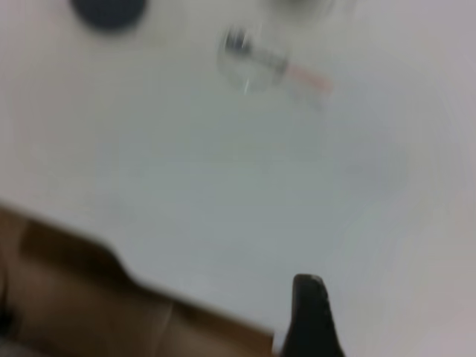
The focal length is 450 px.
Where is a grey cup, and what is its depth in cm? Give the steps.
Position in the image: (108, 11)
Endpoints: (78, 15), (141, 15)
Size in the image = 141 - 78 = 63 px
Physical size ≈ 7.3 cm
Depth = focal length * physical size / size in the image = 450 * 7.3 / 63 = 52.1 cm
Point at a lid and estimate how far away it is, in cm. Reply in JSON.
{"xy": [248, 62], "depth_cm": 53.7}
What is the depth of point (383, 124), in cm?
52.7
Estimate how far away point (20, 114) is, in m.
0.513
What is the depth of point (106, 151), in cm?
50.7
